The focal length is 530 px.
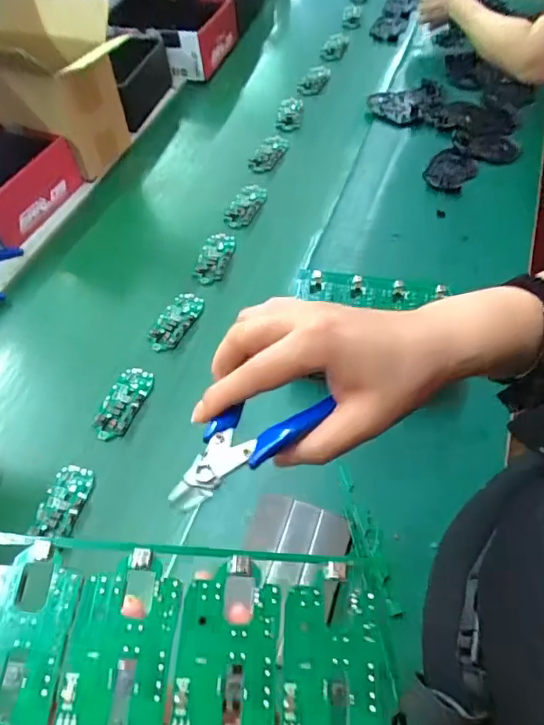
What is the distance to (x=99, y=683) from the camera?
0.766 ft

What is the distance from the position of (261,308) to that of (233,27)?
865mm

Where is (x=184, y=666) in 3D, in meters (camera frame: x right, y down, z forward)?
(-0.040, 0.137, 0.239)

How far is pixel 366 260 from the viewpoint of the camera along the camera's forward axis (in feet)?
2.718

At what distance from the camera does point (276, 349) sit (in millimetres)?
274

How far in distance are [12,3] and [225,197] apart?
1.287ft

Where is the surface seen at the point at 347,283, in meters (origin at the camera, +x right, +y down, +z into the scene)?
(0.089, -0.093, 0.621)

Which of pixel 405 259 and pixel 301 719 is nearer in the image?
pixel 301 719

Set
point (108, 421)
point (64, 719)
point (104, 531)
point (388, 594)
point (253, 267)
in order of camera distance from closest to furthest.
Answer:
point (64, 719), point (388, 594), point (104, 531), point (108, 421), point (253, 267)

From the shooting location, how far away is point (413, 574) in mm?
514

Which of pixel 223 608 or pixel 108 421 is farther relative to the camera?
pixel 108 421

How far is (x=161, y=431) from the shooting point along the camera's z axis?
0.632m

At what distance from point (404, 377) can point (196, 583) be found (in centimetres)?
14.5

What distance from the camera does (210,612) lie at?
251 mm

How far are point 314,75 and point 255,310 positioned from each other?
864 mm

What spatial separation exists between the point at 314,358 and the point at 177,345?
440mm

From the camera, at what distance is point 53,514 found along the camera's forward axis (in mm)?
557

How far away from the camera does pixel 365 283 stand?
2.035 ft

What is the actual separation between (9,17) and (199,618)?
0.846m

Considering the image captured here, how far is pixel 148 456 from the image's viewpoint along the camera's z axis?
613mm

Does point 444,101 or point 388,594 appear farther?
point 444,101

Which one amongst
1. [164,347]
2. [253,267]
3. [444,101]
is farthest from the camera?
[444,101]

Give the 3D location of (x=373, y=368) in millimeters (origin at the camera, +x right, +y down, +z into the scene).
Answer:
(51, 3, 267)
